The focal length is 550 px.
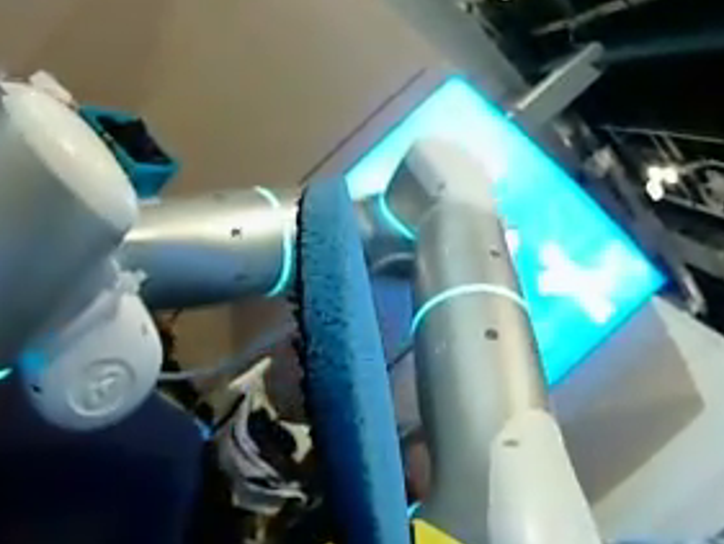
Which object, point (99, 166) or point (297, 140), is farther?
point (297, 140)

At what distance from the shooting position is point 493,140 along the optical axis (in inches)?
70.59

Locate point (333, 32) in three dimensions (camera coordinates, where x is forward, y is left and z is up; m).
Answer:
(2.142, 0.130, 1.010)

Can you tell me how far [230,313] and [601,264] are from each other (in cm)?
148.4

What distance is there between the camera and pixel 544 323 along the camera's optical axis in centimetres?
169.9

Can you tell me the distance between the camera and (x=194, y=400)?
2.32 meters

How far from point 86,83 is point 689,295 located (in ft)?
31.13

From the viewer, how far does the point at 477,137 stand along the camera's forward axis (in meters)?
1.81

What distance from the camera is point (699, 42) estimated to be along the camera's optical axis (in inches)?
203.45

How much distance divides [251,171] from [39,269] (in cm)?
210.5

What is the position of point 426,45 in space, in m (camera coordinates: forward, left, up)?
(2.119, -0.253, 0.945)

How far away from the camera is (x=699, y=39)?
5.16m

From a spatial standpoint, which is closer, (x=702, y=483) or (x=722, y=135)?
(x=702, y=483)

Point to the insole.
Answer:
[356,431]

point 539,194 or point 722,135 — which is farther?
point 722,135

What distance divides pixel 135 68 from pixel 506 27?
759.6cm

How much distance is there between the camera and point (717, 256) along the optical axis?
25.032ft

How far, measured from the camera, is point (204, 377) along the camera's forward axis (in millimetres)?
2331
